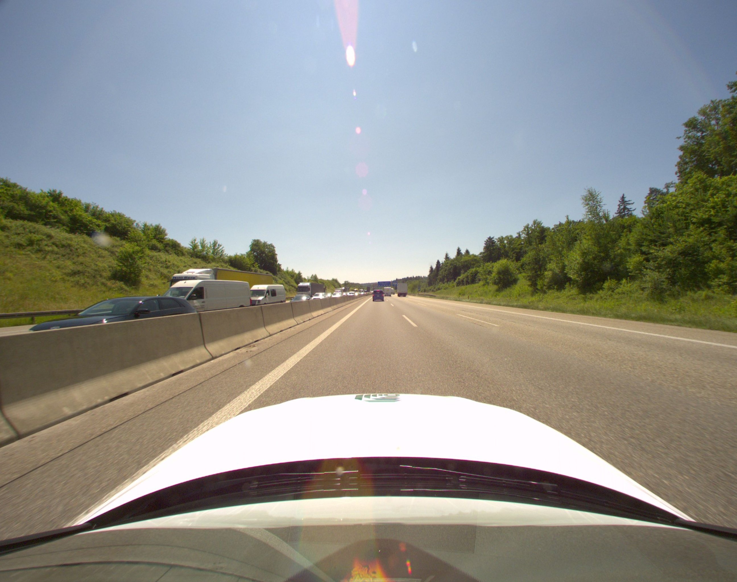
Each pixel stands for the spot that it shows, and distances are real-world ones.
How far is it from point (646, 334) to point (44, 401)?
13.9m

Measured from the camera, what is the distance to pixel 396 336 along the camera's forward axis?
9.19 m

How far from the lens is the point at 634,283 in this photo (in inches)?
750

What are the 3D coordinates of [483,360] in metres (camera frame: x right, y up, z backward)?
(2.36, -1.51, -5.91)

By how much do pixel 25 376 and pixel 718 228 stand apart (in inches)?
1040

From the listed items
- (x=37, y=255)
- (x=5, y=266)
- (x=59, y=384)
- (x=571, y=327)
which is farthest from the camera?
(x=37, y=255)

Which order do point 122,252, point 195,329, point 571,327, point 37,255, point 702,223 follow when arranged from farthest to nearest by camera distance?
point 122,252 > point 37,255 > point 702,223 > point 571,327 > point 195,329

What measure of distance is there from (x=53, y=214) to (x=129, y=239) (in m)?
7.03

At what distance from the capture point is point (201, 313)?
21.8ft

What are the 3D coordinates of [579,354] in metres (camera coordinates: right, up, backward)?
(4.70, -1.47, -6.30)

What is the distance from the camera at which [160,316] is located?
18.0 feet

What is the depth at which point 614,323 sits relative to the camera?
11.9 meters

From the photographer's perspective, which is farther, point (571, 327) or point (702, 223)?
point (702, 223)

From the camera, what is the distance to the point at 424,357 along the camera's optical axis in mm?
6328

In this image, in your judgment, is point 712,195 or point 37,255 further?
point 37,255

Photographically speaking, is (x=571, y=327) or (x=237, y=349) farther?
(x=571, y=327)

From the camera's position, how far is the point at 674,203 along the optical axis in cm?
1816

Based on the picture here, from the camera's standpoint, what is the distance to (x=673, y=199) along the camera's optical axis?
19.1 meters

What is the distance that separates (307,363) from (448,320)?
953cm

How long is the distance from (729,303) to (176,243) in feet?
219

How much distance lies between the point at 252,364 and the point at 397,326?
23.0 ft

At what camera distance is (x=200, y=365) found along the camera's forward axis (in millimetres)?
5958

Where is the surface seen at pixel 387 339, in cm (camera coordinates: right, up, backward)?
(43, -158, -883)
